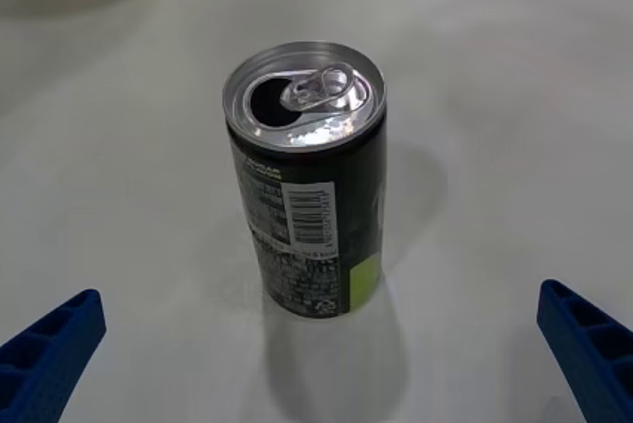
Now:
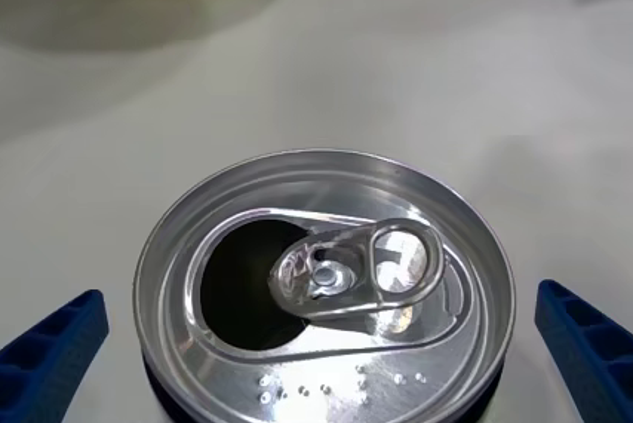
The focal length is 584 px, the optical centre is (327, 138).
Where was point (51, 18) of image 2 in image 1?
out of view
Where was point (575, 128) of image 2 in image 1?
[454, 7]
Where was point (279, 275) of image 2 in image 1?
[284, 98]
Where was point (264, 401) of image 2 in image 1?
[291, 141]
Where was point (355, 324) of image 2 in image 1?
[321, 109]
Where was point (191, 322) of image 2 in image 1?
[250, 120]
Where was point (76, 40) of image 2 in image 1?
[55, 6]
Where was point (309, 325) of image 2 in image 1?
[302, 113]
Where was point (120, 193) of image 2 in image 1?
[139, 111]
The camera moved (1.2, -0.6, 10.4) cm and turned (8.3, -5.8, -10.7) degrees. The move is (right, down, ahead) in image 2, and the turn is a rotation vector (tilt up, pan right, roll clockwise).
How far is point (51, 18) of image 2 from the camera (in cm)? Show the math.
Match in image 1: out of view, so can't triangulate
Depth by eye ≈ 37.5 cm
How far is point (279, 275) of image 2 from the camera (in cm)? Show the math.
Match in image 1: (284, 98)
Lens distortion: small
Corrected for the turn = (284, 98) rotated by (-8.3, 5.8, 10.7) degrees = (343, 181)
Parallax in y = 181 - 275 = -94 px
Pixels from centre = 181 - 138 = 43 px
Depth = (focal length · move down - pixels from centre · move ahead) / parallax = (584 · (-0.6) - 43 · 10.4) / (-94) = (-350.4 - 447.2) / (-94) = -797.6 / (-94) = 8.5 cm
